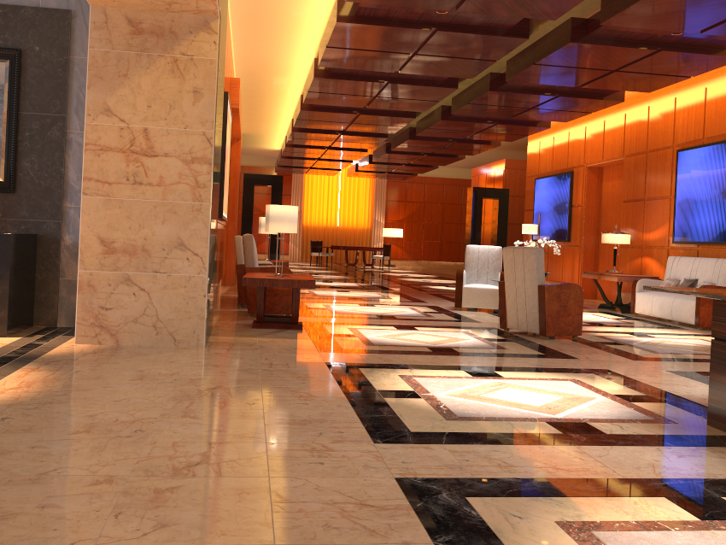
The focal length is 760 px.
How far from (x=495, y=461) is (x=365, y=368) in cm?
234

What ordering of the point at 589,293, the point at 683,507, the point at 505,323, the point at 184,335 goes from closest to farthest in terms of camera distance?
the point at 683,507 < the point at 184,335 < the point at 505,323 < the point at 589,293

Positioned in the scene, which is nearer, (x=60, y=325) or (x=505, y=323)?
(x=60, y=325)

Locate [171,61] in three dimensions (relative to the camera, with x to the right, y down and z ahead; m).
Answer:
(-1.57, -1.73, 6.12)

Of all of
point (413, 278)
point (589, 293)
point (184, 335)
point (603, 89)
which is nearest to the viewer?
point (184, 335)

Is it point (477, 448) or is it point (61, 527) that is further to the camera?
point (477, 448)

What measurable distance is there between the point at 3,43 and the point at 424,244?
25.2m

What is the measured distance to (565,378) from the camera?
5.62 m

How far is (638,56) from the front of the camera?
8.92 m

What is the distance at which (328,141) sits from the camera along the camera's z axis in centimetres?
1791

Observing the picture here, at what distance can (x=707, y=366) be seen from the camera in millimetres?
6640

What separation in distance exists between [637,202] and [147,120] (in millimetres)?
9382

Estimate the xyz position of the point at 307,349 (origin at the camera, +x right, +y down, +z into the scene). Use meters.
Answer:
(-0.47, 0.65, 6.44)

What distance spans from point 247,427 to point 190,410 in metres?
0.46

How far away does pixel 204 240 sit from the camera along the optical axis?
623cm

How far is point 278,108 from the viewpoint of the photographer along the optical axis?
18.8 metres

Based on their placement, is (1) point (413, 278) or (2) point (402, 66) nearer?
(2) point (402, 66)

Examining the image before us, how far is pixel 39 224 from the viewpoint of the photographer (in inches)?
277

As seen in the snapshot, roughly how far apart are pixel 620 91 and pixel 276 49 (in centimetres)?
573

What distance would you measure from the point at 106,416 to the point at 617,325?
7625 millimetres

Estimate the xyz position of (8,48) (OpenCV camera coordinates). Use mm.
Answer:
(-3266, -2067, 6875)

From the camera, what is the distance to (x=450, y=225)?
3151cm

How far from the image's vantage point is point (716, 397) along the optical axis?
4239 mm
